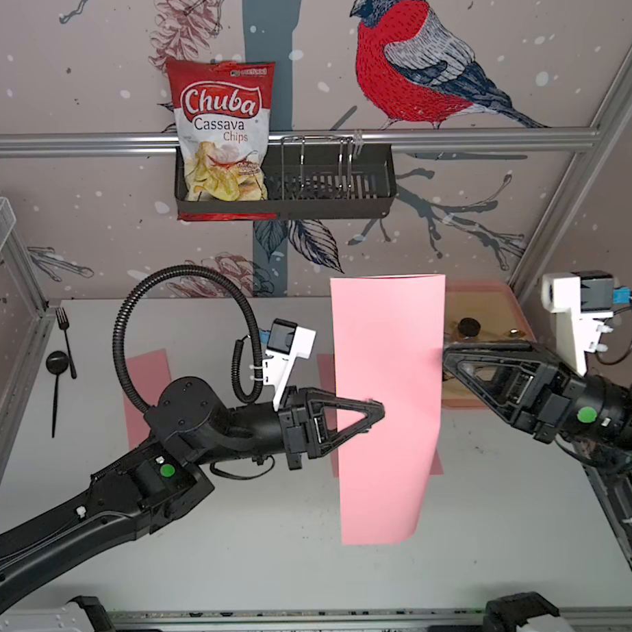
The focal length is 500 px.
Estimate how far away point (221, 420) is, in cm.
48.5
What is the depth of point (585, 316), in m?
0.427
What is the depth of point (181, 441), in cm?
47.3
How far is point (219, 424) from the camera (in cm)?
48.3
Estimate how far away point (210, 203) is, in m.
0.886
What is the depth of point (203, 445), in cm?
49.2
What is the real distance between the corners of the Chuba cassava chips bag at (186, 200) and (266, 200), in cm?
14.4
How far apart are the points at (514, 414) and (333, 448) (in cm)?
17.3
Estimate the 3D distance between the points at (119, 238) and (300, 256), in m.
0.432
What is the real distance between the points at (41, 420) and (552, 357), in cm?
91.9
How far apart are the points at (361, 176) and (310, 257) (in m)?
0.283
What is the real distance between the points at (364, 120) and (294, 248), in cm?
33.1
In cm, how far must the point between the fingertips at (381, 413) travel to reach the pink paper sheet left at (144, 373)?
69.2
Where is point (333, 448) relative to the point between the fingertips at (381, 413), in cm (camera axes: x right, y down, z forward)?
-5.1, 3.6, -0.4
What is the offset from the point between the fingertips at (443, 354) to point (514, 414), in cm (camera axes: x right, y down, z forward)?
5.1, 5.3, -3.2
